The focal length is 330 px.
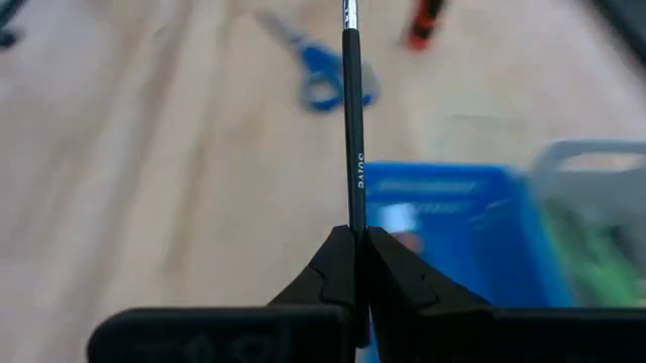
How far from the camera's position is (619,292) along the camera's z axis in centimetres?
20.8

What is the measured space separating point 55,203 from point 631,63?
61.8 centimetres

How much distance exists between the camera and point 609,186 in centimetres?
25.2

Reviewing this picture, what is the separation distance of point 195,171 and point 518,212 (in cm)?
24.2

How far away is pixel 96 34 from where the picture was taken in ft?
1.140

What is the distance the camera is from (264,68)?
34.1cm

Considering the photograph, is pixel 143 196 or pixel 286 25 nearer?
pixel 143 196

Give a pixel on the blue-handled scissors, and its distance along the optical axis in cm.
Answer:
(318, 71), 33.9 cm

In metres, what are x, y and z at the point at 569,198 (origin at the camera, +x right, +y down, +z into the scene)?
(0.201, 0.012, 0.265)

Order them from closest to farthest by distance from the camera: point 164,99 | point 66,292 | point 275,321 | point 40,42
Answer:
point 275,321 → point 66,292 → point 164,99 → point 40,42

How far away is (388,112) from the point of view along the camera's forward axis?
0.322 metres

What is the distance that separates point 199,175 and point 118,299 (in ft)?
0.344

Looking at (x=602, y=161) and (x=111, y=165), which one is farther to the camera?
(x=602, y=161)

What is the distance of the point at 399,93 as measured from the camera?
0.336 meters

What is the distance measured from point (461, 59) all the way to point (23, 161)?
0.434 meters

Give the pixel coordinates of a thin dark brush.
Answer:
[352, 132]

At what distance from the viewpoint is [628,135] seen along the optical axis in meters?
0.330

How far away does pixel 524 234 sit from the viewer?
8.07 inches

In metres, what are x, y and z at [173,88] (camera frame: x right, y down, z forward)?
(-0.147, -0.093, 0.316)
